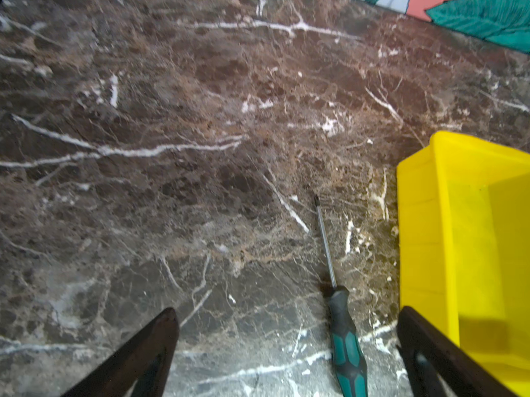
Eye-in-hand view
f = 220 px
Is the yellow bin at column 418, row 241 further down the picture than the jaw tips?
No.
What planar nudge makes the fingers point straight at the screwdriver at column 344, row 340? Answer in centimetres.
Right by 5.5 centimeters; down by 13.2 centimeters.
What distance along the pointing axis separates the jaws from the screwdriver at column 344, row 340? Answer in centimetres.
7.3 centimeters.
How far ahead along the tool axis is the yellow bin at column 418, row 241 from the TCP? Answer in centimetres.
14.1 centimeters.
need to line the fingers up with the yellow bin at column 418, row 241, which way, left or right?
Right.
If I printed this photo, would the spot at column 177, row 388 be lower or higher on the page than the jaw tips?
Lower.
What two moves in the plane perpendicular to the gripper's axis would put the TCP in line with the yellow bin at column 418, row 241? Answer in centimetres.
Right by 14.8 centimeters; down by 7.1 centimeters.
